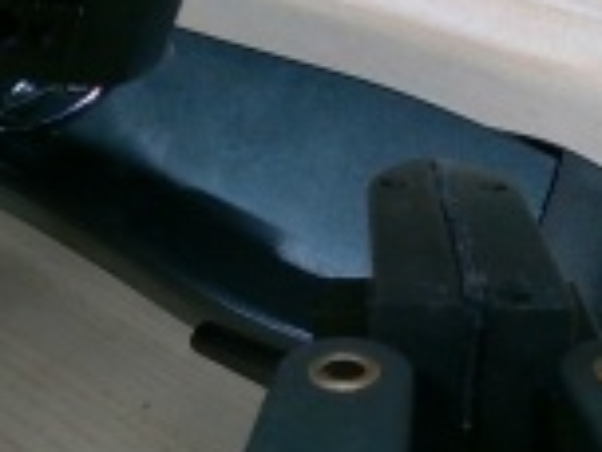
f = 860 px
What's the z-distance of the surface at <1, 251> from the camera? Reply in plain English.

Estimated at 5.7 inches.

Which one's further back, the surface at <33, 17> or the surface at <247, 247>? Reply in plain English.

The surface at <247, 247> sits farther back.

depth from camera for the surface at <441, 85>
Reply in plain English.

The surface at <441, 85> sits about 6.2 inches away.

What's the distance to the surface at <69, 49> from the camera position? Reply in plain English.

Somewhere near 4.0 inches.

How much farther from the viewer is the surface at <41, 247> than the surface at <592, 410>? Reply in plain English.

The surface at <41, 247> is 3.3 inches farther back.

